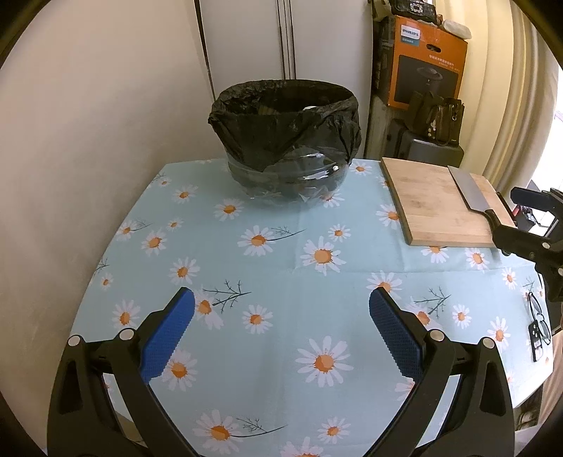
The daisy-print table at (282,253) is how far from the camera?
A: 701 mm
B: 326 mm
B
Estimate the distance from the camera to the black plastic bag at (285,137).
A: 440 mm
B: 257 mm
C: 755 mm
B
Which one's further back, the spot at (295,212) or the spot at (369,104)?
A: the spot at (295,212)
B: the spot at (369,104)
B
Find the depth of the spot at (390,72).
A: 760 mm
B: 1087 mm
A
